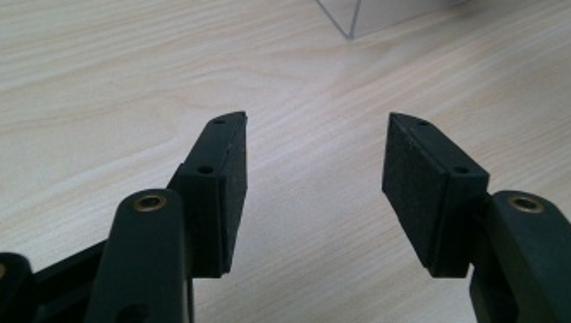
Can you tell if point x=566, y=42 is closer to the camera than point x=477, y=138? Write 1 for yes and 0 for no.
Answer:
0
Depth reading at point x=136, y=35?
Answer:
roughly 20 cm
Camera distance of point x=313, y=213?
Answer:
roughly 16 cm
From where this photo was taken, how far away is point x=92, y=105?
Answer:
roughly 18 cm
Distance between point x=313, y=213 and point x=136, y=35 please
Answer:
roughly 14 cm
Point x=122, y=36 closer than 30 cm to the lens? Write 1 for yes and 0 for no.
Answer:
1
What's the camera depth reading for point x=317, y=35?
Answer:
roughly 21 cm
